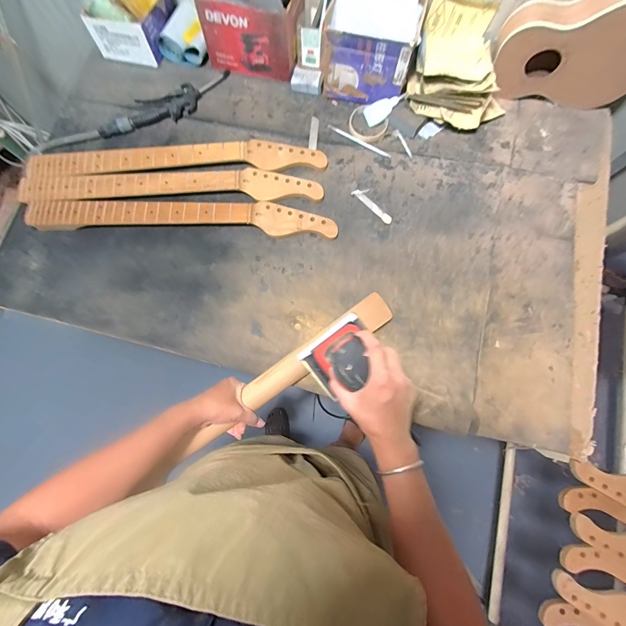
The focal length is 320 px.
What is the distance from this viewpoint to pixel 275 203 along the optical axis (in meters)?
0.669

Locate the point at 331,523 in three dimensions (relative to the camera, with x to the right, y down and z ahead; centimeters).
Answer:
(1.3, 16.6, 25.2)

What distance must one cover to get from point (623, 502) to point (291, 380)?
0.631 metres

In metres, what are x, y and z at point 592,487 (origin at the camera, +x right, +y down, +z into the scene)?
(0.509, 0.319, 0.609)

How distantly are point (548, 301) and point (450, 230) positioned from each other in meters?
0.221

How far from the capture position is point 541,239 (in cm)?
64.7

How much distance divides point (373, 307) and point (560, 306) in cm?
34.6

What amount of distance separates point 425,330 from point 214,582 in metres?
0.529

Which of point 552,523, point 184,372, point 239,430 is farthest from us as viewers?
point 184,372

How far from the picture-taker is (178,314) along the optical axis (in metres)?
0.627

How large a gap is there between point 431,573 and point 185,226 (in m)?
0.680

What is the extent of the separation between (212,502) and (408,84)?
0.828m

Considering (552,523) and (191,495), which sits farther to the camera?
(552,523)

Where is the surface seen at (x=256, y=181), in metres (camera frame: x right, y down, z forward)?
(-0.124, -0.280, 0.672)

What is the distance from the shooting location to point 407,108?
2.267ft

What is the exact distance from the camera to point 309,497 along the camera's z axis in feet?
0.932

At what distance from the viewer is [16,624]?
5.75 inches

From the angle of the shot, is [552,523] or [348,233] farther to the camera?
[552,523]

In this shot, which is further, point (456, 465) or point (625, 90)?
point (456, 465)

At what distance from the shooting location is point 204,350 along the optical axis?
2.000 ft

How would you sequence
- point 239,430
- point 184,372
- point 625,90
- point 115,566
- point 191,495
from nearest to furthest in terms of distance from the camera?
point 115,566
point 191,495
point 239,430
point 625,90
point 184,372

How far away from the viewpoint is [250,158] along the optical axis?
681 mm

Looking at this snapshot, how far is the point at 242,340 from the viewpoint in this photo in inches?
24.20
